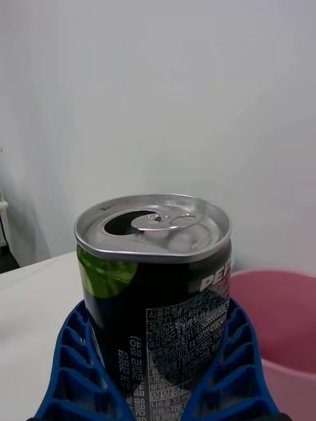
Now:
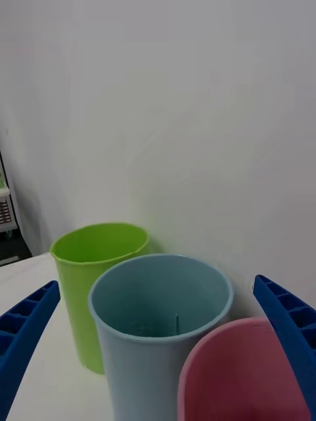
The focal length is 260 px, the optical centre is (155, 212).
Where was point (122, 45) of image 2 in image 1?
[131, 71]
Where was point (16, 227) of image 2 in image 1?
[5, 244]
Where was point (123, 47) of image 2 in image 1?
[132, 72]
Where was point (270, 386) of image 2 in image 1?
[265, 319]
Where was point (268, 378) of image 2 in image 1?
[263, 313]
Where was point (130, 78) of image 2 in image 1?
[139, 97]
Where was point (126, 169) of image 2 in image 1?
[134, 172]
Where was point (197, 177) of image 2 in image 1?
[199, 172]
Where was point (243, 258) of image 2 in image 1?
[238, 232]
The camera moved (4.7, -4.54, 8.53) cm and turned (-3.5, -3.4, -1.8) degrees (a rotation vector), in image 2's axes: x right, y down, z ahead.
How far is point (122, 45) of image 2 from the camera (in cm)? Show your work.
Match in image 1: (131, 71)
Lens distortion: small
Without the rotation = (131, 71) rotated by (3.5, 3.4, 1.8) degrees = (151, 50)
Shift in x = 151 - 122 = 29 px
Pixels from centre = 151 - 155 = -4 px
Depth = (focal length * move right - pixels from centre * move ahead) / shift = (260 * 4.7 - (-4) * 8.53) / 29 = (1222 - (-34.12)) / 29 = 1256.12 / 29 = 43.3 cm
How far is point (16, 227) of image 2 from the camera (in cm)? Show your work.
Match in image 1: (5, 244)
Lens distortion: small
Without the rotation = (5, 244) rotated by (3.5, 3.4, 1.8) degrees = (25, 223)
Shift in x = 25 - 16 = 9 px, too small to triangulate
Depth by eye ≈ 304.8 cm
